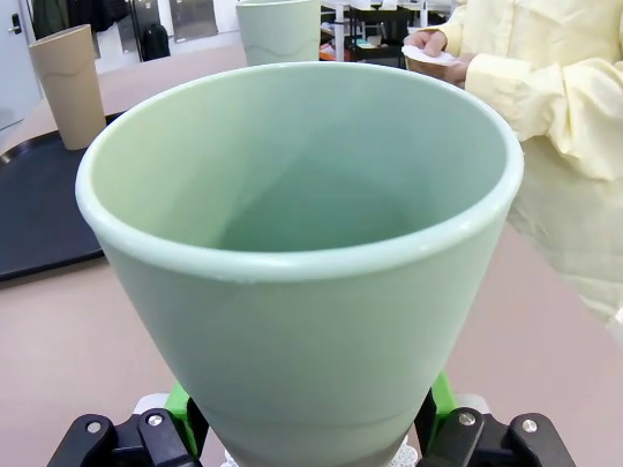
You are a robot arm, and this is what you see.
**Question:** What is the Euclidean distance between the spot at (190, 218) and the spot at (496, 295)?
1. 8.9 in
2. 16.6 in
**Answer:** 1. 8.9 in

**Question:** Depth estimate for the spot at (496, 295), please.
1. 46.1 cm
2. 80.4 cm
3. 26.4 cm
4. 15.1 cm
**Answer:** 3. 26.4 cm

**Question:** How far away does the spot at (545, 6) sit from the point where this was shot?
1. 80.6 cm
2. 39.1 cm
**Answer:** 2. 39.1 cm

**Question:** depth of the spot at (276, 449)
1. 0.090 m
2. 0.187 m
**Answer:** 1. 0.090 m

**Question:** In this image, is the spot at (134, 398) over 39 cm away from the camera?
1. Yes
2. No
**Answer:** 2. No

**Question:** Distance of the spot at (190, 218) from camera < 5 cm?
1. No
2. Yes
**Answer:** 1. No

